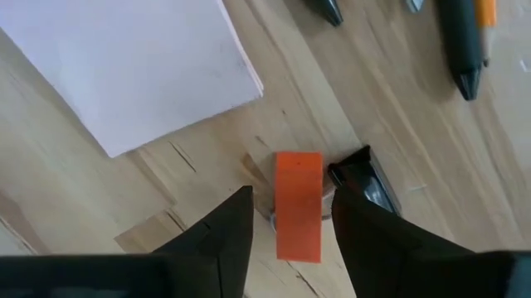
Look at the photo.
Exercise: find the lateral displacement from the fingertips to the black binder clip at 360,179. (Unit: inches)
Right by 1.0 inches

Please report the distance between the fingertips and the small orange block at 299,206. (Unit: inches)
~0.3 inches

